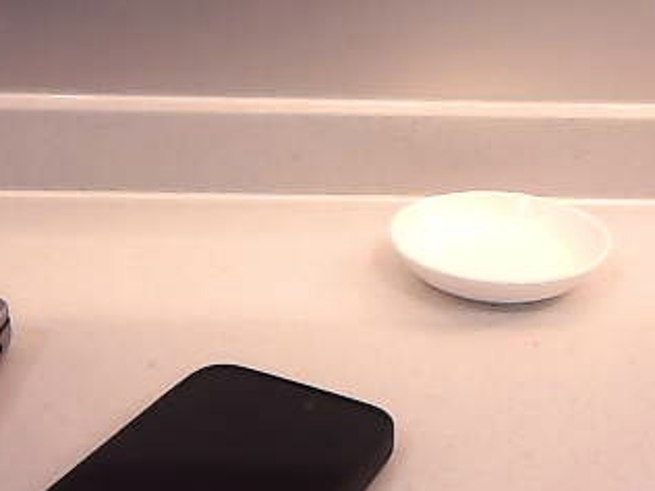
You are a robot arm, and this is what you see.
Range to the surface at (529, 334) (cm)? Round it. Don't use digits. thirty-nine centimetres
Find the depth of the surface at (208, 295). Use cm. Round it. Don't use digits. forty-three centimetres
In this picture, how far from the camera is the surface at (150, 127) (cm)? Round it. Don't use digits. fifty-two centimetres
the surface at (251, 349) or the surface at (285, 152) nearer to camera the surface at (251, 349)
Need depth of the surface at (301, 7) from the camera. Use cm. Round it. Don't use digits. fifty-one centimetres
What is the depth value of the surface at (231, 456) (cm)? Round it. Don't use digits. thirty centimetres
